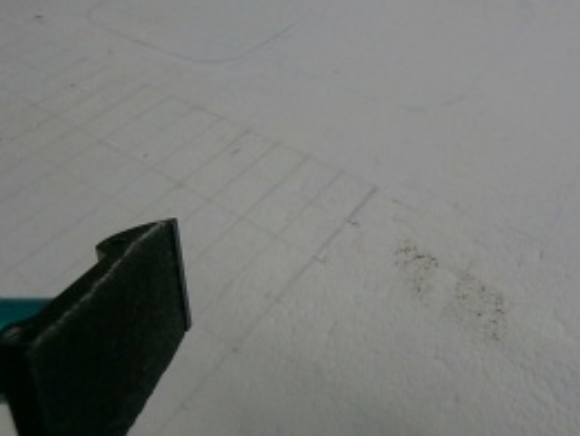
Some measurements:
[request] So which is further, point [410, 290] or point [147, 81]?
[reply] Point [147, 81].
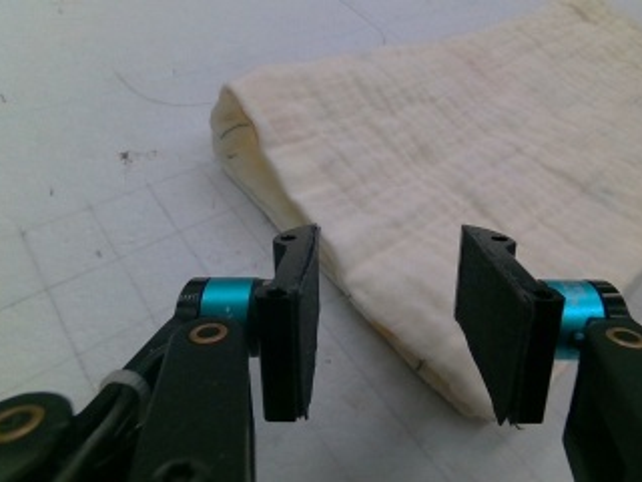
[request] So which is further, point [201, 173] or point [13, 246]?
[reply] Point [201, 173].
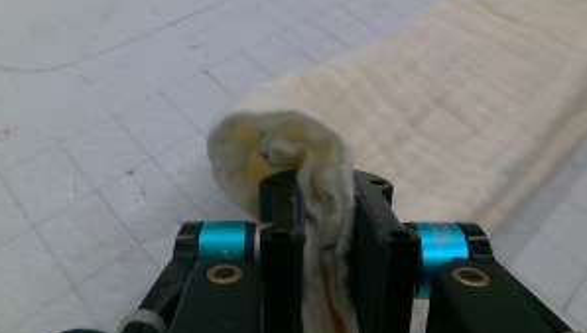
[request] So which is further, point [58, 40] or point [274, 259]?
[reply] Point [58, 40].
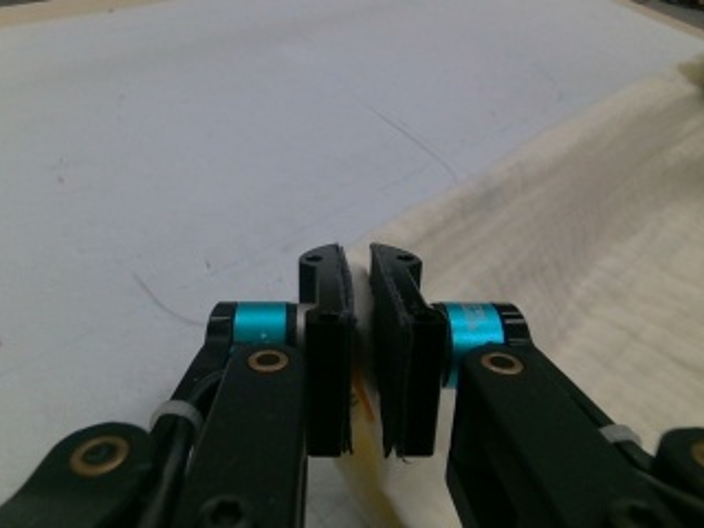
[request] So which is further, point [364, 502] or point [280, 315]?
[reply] Point [364, 502].
